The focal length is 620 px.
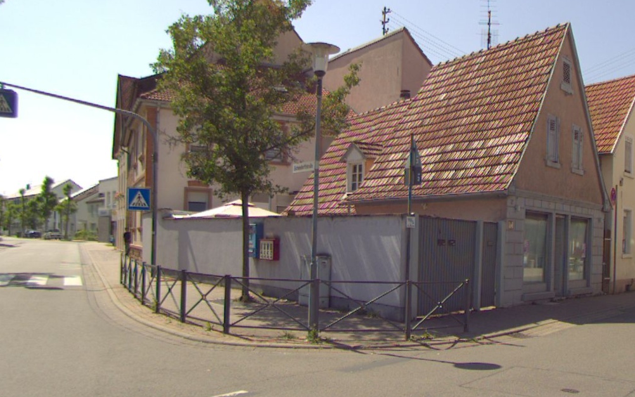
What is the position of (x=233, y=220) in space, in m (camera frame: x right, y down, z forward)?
(-2.30, 0.61, 17.98)

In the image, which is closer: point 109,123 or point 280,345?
point 280,345

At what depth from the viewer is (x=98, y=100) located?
74.4 feet

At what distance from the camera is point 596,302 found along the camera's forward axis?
15.5 m

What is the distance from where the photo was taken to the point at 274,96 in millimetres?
15317

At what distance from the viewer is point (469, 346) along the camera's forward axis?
9151 millimetres

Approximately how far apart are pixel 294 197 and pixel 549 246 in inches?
424

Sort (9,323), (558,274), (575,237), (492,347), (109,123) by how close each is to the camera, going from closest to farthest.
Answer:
1. (492,347)
2. (9,323)
3. (558,274)
4. (575,237)
5. (109,123)

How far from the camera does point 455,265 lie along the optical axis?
1340cm

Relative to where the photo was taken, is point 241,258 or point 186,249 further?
point 186,249

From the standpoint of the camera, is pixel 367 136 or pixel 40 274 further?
pixel 367 136

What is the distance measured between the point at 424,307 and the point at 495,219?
3.44 meters

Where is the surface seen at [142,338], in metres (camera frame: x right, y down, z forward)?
(-2.58, 2.02, 9.63)

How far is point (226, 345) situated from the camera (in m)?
9.15

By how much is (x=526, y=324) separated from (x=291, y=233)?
5922 millimetres

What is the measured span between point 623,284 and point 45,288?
1849 centimetres

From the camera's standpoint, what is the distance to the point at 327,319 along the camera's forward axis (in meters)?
10.4

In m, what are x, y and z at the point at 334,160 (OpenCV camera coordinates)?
(0.72, -1.41, 24.77)

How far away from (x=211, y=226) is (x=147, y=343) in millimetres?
10187

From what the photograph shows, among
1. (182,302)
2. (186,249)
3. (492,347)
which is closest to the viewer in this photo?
(492,347)

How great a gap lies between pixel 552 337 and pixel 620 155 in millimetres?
13472

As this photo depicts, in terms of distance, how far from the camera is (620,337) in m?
10.0

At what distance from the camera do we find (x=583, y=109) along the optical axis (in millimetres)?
18354
